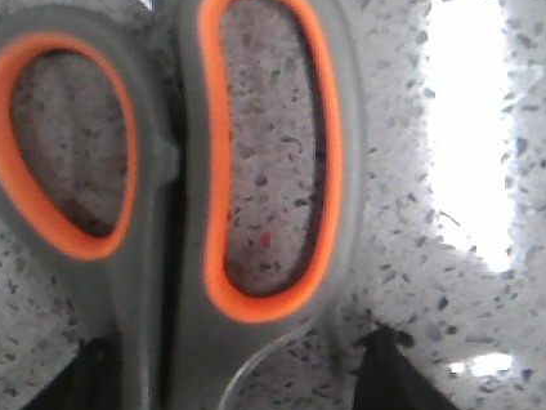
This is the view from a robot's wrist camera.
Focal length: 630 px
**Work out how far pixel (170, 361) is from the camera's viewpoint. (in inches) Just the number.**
4.9

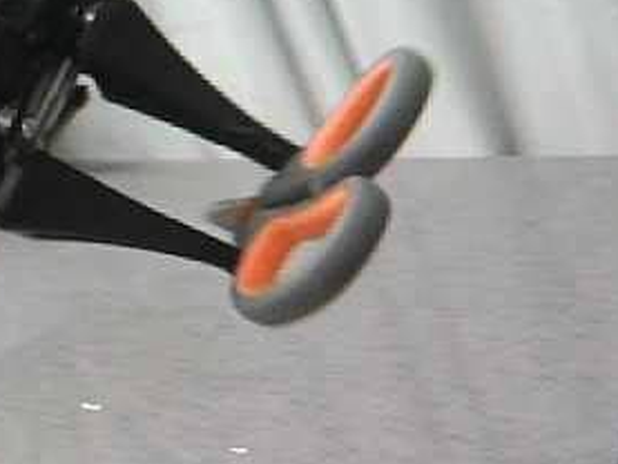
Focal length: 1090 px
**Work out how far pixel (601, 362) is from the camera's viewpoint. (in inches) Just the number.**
22.3

